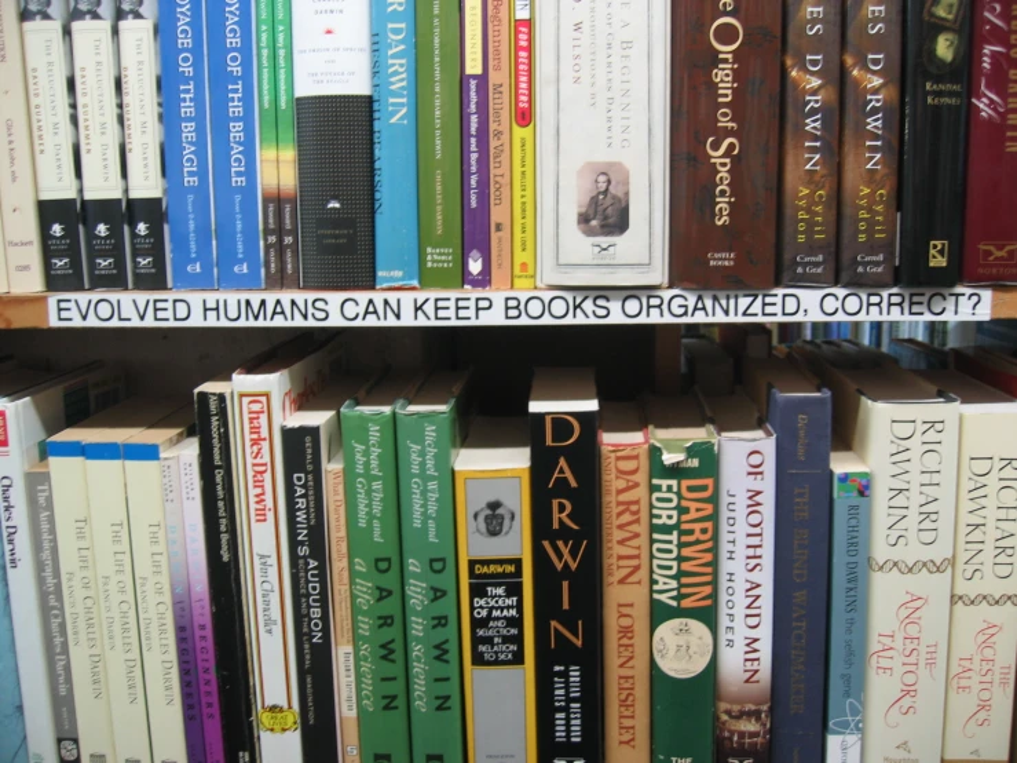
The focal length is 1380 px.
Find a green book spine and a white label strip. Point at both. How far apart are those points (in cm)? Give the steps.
Green book spine: at (430, 581), depth ≈ 80.1 cm
White label strip: at (504, 309), depth ≈ 78.2 cm
Offset across the image ≈ 16.3 cm
Depth offset = 80.1 − 78.2 = 1.9 cm
Distance = √(offset across the image² + depth offset²) = √(16.3² + 1.9²) = 16.4 cm
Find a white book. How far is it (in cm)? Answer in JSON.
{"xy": [270, 528], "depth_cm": 80.4}
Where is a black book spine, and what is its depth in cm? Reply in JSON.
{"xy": [310, 591], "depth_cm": 80.9}
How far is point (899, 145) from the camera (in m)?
0.762
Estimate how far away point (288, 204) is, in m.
0.797
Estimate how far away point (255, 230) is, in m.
0.799
